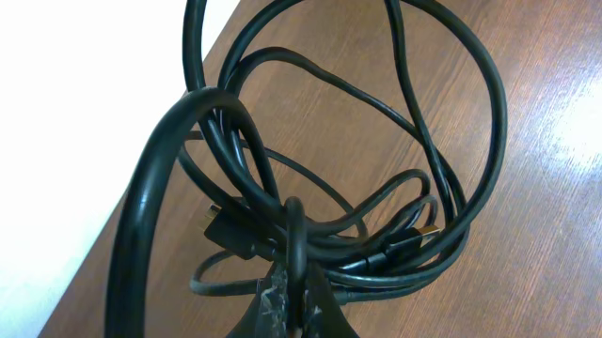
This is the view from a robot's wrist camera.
What's the range from the camera to the spot at (x=80, y=38)? 0.381 meters
camera to the spot at (x=114, y=96) distance pls 0.449 meters
From this vantage point, how far off is the spot at (x=416, y=67)? 0.453 meters
Is the spot at (x=400, y=201) less than 0.21 meters out from the lens? no
How far does the spot at (x=77, y=244) lie from the point of view of this shot? 0.495 meters
how about the spot at (x=424, y=67), is it farther than 0.24 meters from the camera yes
